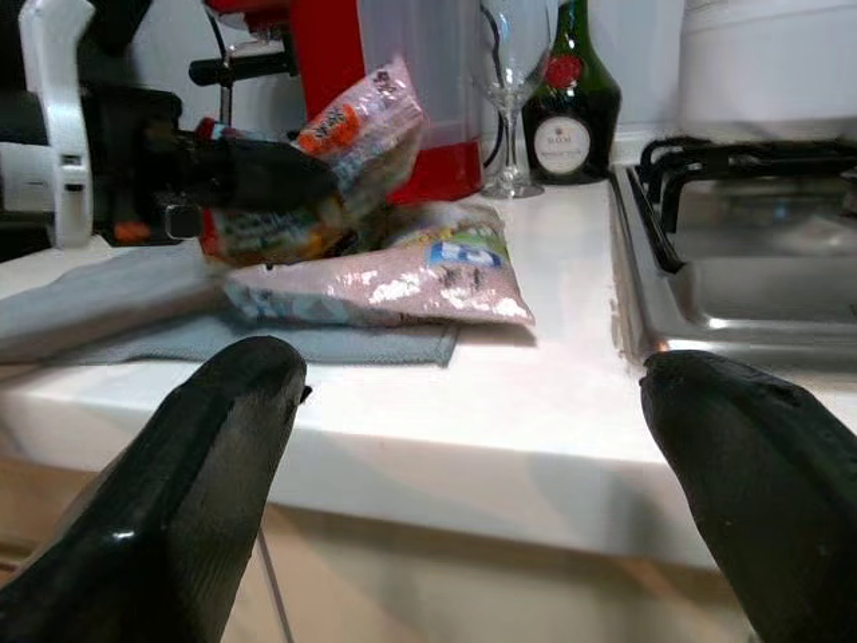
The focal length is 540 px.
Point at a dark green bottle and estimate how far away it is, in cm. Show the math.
Location: (572, 113)
Opposite edges: (540, 87), (621, 102)
Size in the image = √((621 − 540)² + (102 − 87)²) = 82 px
Real size ≈ 8.2 cm
Depth = focal length × real size ÷ size in the image = 540 × 8.2 ÷ 82 = 54.0 cm
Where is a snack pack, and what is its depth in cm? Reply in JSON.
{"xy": [442, 267], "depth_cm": 22.1}
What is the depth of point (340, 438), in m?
0.173
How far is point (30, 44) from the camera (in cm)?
16.5
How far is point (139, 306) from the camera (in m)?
0.271
